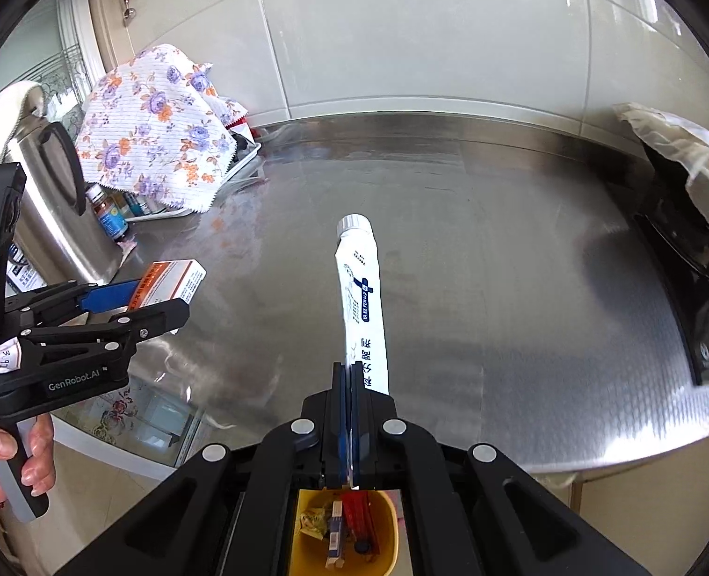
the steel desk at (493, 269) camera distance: 24.0 centimetres
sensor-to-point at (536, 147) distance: 40.7 centimetres
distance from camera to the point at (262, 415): 18.1 centimetres
